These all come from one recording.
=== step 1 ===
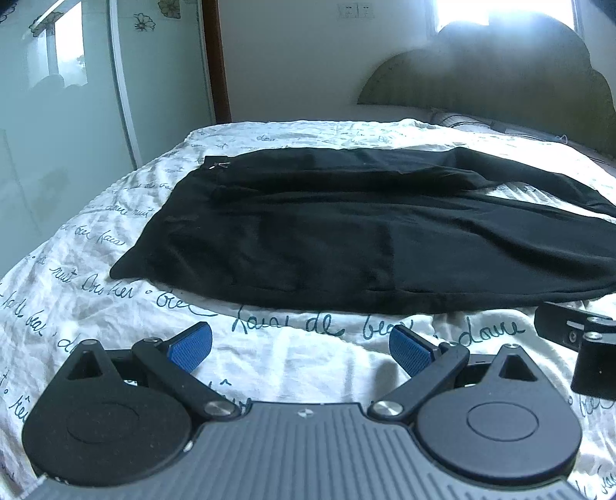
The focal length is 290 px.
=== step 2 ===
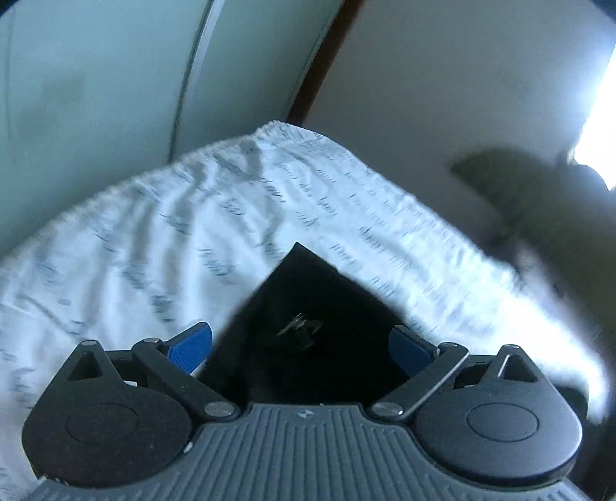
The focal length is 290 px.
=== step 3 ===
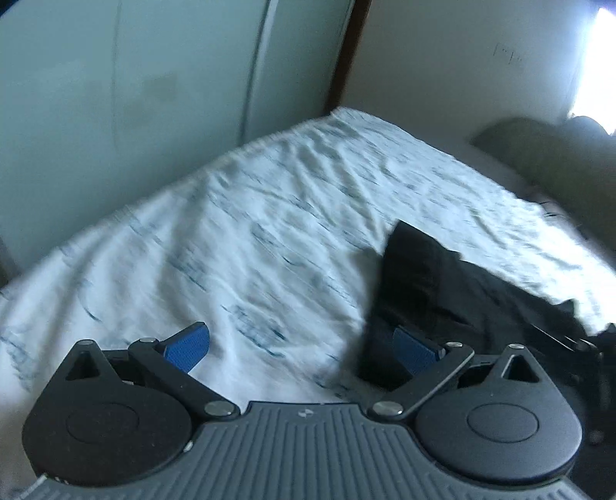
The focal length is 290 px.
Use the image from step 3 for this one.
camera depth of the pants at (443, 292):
22 centimetres
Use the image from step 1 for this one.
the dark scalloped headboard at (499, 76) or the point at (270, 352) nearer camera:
the point at (270, 352)
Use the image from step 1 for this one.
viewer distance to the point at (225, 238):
24 centimetres
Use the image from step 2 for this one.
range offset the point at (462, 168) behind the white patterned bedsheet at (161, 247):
92 centimetres
